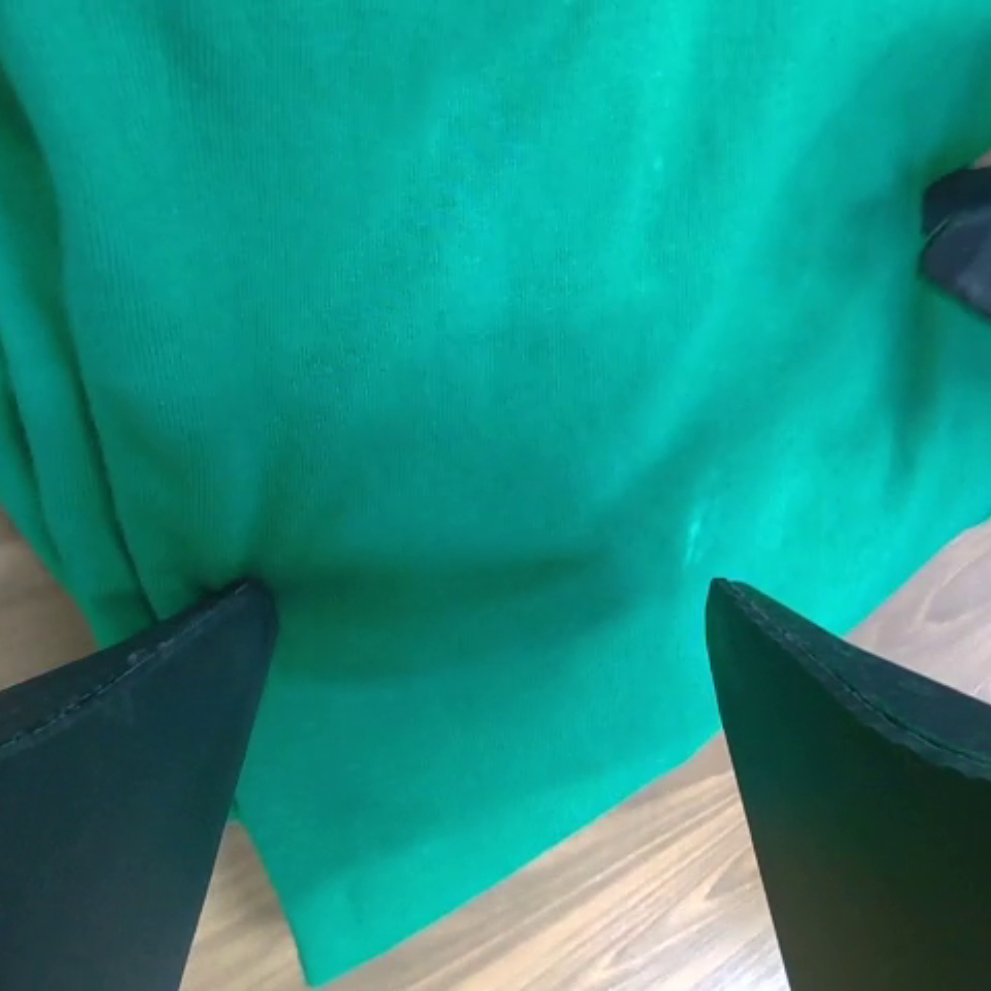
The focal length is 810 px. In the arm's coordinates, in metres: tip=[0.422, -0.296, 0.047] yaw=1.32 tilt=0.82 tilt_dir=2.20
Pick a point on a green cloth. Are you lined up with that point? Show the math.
Green cloth: pixel (486, 325)
Where the gripper would land if lowered straight down: (448, 572)
Error right in the picture: about 0.007 m
Error up in the picture: about 0.048 m
Picture right, in the arm's axes = (cos(yaw), sin(yaw)) = (cos(1.32), sin(1.32)) = (0.248, 0.969)
Picture up, in the arm's axes = (-sin(yaw), cos(yaw)) = (-0.969, 0.248)
Move = error right * picture right + error up * picture up = 0.007 * (0.248, 0.969) + 0.048 * (-0.969, 0.248) = (-0.045, 0.019) m
New position = tip + move = (0.422, -0.296) + (-0.045, 0.019) = (0.377, -0.277) m
Distance to move = sqrt((-0.045)^2 + 0.019^2) = 0.049 m
Lined up (within 0.02 m)? 0.049 >= 0.02, so no
